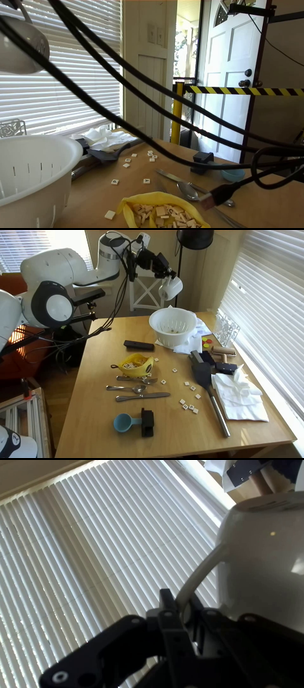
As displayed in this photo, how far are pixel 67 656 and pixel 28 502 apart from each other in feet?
2.56

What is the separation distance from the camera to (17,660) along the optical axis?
0.57 m

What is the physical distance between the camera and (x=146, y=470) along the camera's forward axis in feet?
2.61

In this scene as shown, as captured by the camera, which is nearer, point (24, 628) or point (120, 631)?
point (120, 631)

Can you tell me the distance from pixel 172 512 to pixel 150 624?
656 mm

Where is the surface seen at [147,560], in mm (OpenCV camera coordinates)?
(-13, -38, 678)

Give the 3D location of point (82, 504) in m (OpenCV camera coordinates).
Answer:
(-0.226, -0.226, 0.739)

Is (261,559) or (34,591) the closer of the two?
(261,559)

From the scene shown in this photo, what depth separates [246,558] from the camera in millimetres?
142

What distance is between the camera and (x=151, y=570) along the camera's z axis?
0.67 meters

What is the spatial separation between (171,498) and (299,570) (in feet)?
2.20

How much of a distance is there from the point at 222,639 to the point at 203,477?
29.23 inches

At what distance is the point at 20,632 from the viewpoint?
0.59 metres

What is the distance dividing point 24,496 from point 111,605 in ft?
1.54

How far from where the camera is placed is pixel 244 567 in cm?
14.4

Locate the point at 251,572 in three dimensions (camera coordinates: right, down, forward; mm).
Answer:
(59, -1, 142)

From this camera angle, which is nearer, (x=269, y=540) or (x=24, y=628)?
(x=269, y=540)

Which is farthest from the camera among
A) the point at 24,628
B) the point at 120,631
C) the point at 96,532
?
the point at 96,532

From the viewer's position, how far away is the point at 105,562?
671mm

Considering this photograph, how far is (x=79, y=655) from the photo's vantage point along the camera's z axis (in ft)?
0.30

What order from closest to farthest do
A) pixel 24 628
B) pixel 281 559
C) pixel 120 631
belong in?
pixel 120 631 < pixel 281 559 < pixel 24 628

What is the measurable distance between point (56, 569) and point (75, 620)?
0.16m

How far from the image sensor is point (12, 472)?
75.0cm
